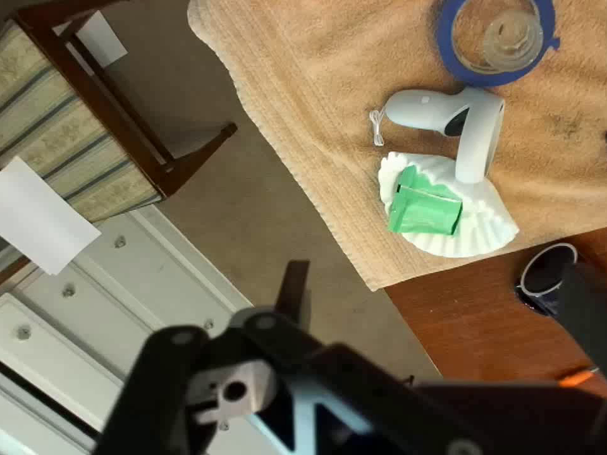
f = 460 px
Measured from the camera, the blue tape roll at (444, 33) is 17.9 inches away.
